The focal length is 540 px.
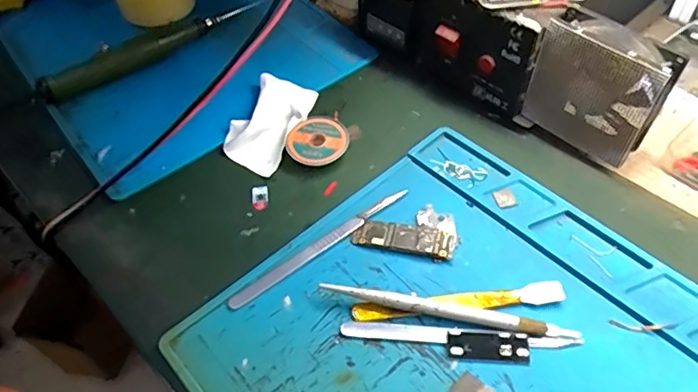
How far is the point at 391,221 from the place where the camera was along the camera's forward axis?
1.142 ft

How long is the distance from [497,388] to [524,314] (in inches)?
1.77

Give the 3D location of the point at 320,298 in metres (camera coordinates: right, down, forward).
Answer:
(-0.017, 0.061, 0.320)

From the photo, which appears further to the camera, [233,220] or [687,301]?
[233,220]

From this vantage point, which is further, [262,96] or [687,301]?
[262,96]

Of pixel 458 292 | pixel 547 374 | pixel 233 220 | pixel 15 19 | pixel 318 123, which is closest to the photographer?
pixel 547 374

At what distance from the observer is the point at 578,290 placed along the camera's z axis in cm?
31.2

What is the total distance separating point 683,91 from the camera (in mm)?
413

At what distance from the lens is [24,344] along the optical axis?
91.7 cm

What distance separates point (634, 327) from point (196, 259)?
0.861ft

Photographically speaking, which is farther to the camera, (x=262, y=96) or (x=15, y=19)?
(x=15, y=19)

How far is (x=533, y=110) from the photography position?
385 millimetres

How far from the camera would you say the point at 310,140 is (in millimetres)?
391

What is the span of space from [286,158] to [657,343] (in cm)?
25.4

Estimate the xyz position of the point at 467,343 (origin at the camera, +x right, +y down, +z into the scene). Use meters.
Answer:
(0.065, 0.081, 0.296)

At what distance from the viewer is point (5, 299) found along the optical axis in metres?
1.196

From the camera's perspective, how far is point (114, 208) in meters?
0.378

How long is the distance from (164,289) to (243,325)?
0.206 feet

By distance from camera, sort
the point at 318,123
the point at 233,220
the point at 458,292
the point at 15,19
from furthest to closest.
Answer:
the point at 15,19, the point at 318,123, the point at 233,220, the point at 458,292

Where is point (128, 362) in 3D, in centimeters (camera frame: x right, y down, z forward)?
(-41.7, 31.5, 102.5)

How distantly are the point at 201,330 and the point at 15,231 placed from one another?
1.009 metres

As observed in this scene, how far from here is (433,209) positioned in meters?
0.353

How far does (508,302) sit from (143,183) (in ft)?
0.857
